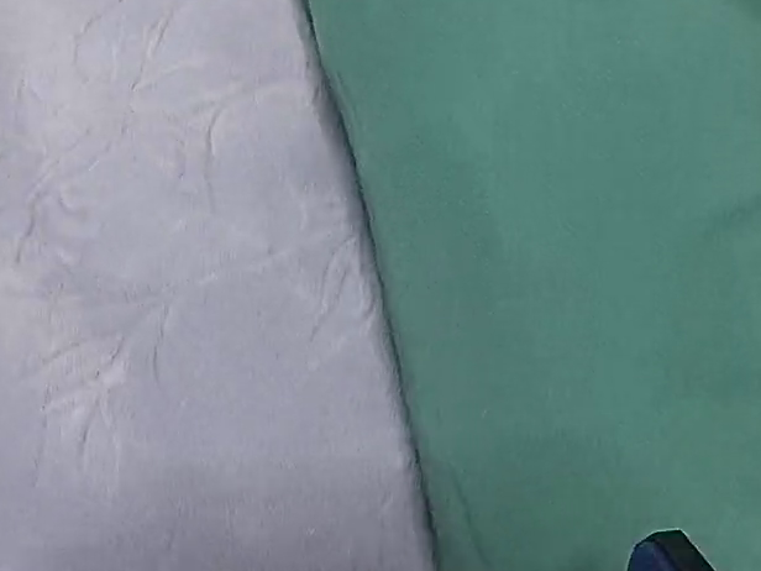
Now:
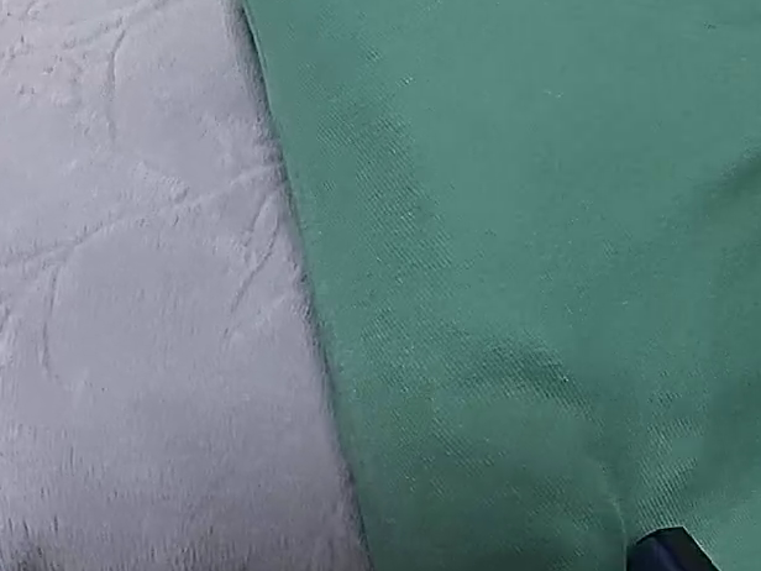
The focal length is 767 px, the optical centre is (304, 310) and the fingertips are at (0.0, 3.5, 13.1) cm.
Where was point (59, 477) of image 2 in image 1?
[169, 473]
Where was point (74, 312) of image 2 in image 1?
[181, 341]
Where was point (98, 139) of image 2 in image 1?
[200, 202]
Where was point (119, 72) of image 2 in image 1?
[215, 146]
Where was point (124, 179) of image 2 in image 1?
[222, 237]
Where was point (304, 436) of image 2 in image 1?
[365, 444]
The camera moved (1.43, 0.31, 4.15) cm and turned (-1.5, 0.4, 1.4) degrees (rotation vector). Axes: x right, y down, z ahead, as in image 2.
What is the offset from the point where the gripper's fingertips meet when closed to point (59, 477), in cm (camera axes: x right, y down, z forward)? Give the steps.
In image 1: (169, 473)
Lens distortion: too large to triangulate
Depth by eye ~ 13.8 cm
Right of the camera ~ -4.6 cm
Down from the camera ~ 3.2 cm
From the fingertips = (right, down, depth) - fingertips = (-4.6, 3.2, 13.8) - (0.0, 3.5, 13.1) = (-4.6, -0.3, 0.7) cm
Between the fingers? maybe
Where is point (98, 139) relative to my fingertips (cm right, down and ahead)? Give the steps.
In image 1: (200, 202)
Lens distortion: too large to triangulate
Depth by eye ~ 15.0 cm
Right of the camera ~ -4.2 cm
Down from the camera ~ -3.5 cm
From the fingertips = (right, down, depth) - fingertips = (-4.2, -3.5, 15.0) - (0.0, 3.5, 13.1) = (-4.2, -7.0, 1.9) cm
Between the fingers? no
